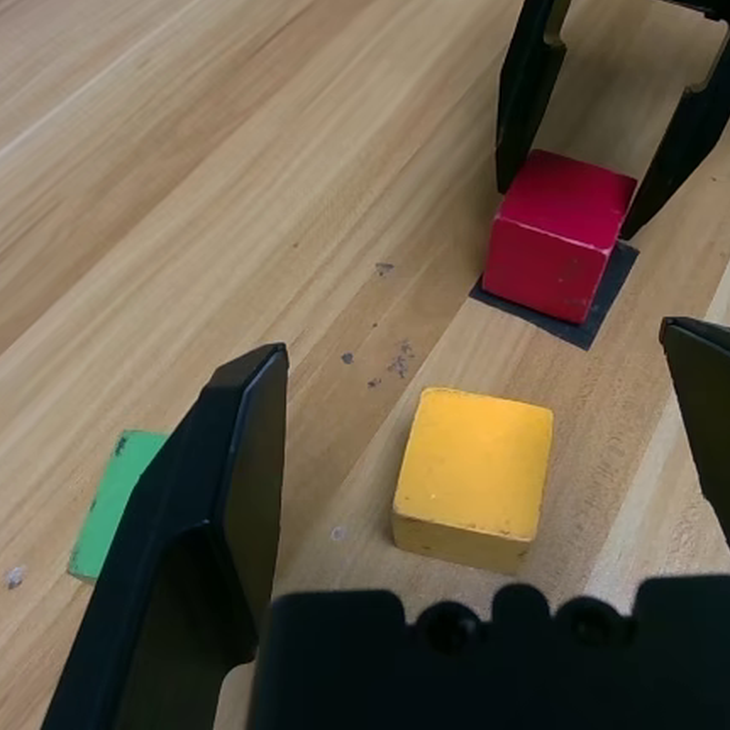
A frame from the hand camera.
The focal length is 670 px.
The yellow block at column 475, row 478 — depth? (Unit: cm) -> The camera is 17.9 centimetres from the yellow block at column 475, row 478.
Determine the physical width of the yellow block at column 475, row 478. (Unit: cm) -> Around 3.9 centimetres across.
